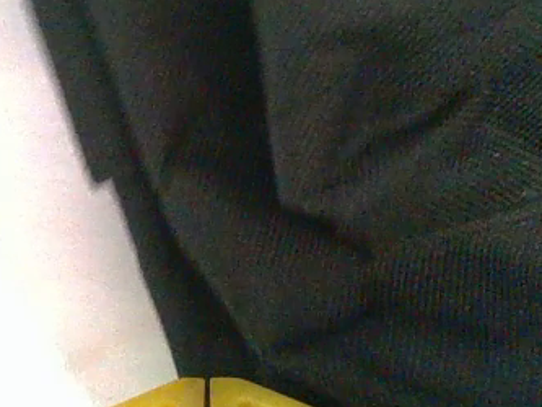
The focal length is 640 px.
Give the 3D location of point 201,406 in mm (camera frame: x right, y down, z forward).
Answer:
(-9, 26, 82)

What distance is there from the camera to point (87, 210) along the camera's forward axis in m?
0.14

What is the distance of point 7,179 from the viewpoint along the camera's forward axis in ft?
0.44

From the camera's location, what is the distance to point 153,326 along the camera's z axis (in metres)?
0.14

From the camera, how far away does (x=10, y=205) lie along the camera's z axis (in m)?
0.13

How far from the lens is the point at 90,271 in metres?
0.14

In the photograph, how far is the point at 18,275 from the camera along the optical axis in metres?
0.13

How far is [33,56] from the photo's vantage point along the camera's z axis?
133 mm

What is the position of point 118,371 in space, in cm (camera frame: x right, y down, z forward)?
(-3.3, 3.7, 13.8)

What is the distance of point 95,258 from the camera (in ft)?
0.45

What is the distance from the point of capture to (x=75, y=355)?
0.447ft

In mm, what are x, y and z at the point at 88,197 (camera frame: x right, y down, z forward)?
(-40, -1, 135)

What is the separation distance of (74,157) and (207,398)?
0.07 metres
